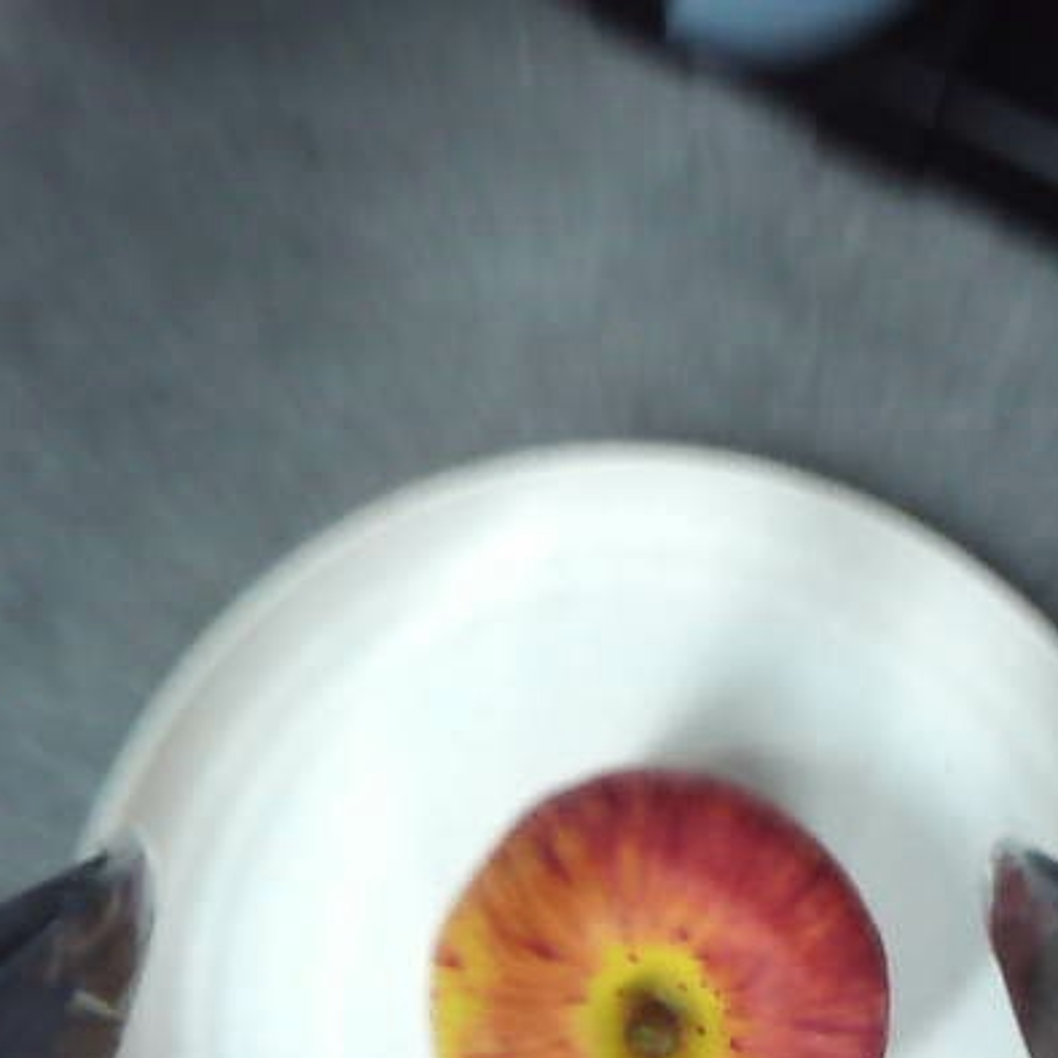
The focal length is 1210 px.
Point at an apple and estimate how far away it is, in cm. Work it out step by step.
Pixel: (661, 965)
Endpoints: (439, 947), (884, 1047)
Size in pixels = √((884 - 439)² + (1047 - 947)²) = 456 px
True size ≈ 6.5 cm
Distance from the camera = focal length × true size / size in pixels = 1210 × 6.5 / 456 = 17.2 cm
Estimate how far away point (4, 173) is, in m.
0.28
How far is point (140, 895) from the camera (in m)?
0.12
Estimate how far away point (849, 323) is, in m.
0.25
